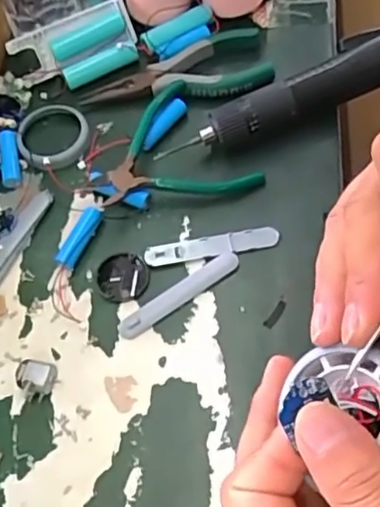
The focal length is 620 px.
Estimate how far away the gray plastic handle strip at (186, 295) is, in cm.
43.1
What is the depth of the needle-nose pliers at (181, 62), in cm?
51.2
